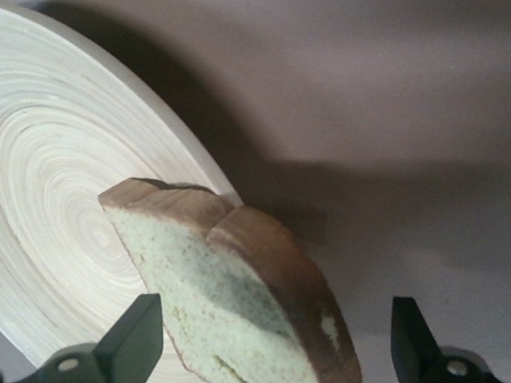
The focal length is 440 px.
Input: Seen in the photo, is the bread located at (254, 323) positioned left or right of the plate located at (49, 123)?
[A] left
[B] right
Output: B
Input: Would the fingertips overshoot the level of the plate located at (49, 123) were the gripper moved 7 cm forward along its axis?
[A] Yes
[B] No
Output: B
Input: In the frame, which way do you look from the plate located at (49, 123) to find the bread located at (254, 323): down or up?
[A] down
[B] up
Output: A
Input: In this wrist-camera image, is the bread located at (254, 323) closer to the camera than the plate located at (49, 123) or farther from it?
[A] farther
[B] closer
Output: B
